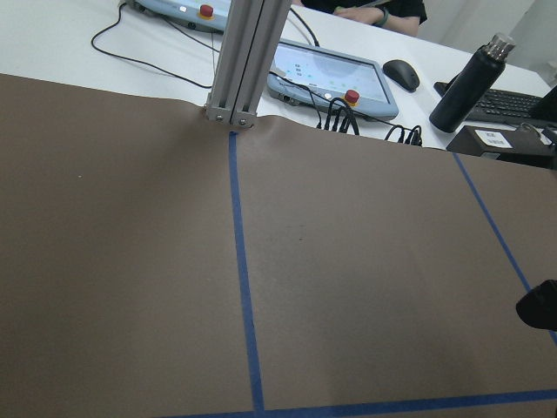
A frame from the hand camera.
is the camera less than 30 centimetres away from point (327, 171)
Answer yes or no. No.
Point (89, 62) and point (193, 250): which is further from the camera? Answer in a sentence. Between point (89, 62) and point (193, 250), the more distant from the lens is point (89, 62).
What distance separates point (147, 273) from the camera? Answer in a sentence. Point (147, 273) appears at a camera distance of 39.0 centimetres.
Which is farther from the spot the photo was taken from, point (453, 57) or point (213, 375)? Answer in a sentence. Of point (453, 57) and point (213, 375), the more distant from the viewpoint is point (453, 57).
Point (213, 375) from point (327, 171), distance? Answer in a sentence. The actual distance between point (213, 375) and point (327, 171) is close to 32.0 centimetres.
